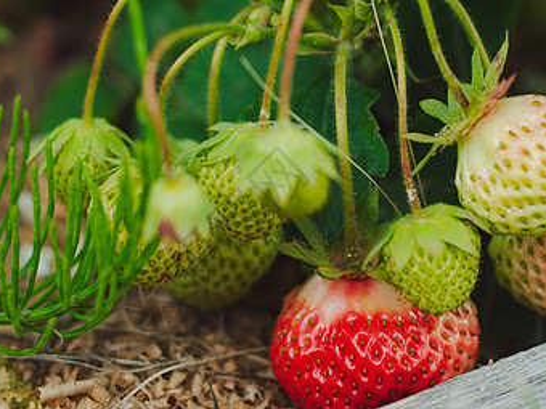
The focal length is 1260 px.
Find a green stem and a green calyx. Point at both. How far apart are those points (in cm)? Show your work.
Green stem: at (344, 145), depth: about 21.7 cm
Green calyx: at (469, 113), depth: about 21.9 cm
Gap in the image plane: about 2.3 cm
Depth gap = 21.9 - 21.7 = 0.2 cm
Total distance = sqrt(gap in the image plane^2 + depth gap^2) = sqrt(2.3^2 + 0.2^2) = 2.3 cm
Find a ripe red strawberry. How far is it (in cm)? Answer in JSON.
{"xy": [365, 347], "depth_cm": 22.5}
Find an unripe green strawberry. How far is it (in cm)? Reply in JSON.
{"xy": [166, 225], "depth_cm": 19.2}
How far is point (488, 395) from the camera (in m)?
0.212
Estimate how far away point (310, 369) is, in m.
0.228
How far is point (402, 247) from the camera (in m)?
0.214
